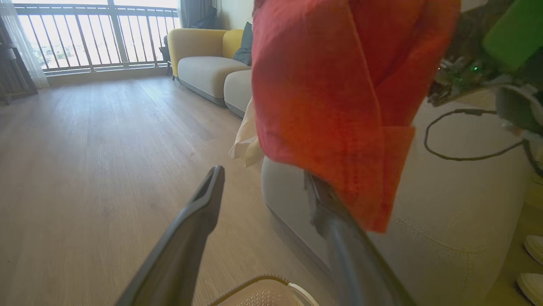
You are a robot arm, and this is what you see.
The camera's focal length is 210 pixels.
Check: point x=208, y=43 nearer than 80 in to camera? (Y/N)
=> N
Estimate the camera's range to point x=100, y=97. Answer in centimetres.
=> Roughly 207.5 cm.
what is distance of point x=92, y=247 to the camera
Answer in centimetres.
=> Close to 65.4 cm.
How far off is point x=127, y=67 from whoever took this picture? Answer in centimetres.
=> Depth: 287.9 cm.
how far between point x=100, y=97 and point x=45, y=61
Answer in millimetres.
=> Just about 1191 mm.
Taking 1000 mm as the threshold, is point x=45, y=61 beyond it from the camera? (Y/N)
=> Y
